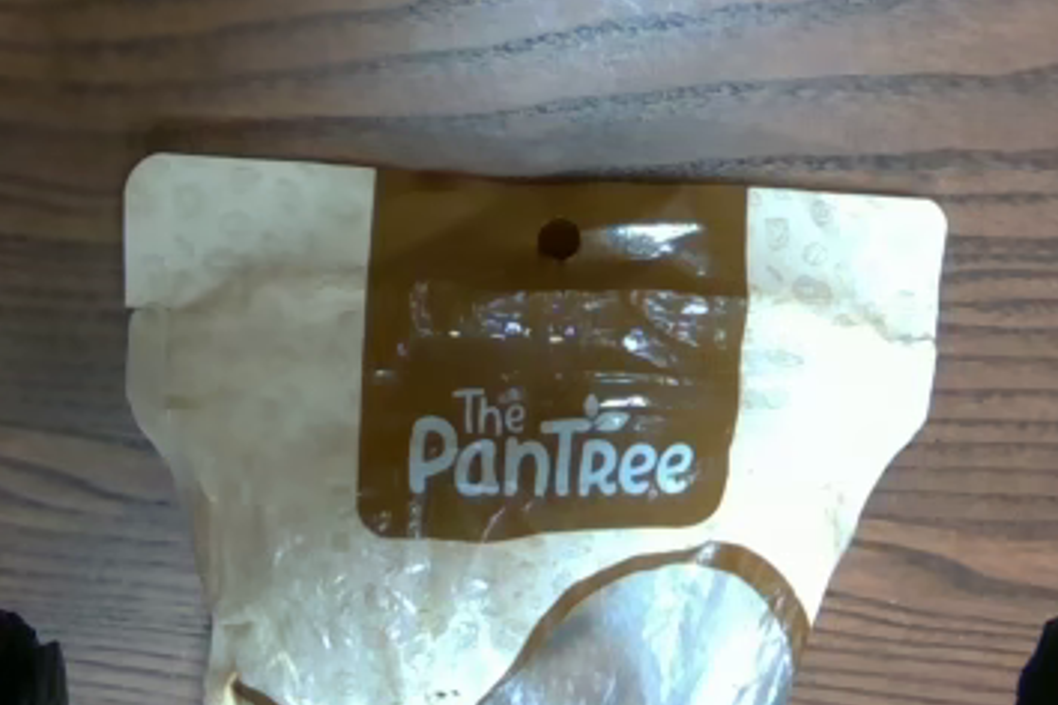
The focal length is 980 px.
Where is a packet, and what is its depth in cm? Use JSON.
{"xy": [527, 404], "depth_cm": 17.3}
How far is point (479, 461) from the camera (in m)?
0.17
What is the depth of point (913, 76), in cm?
19.0
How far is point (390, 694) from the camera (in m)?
0.18
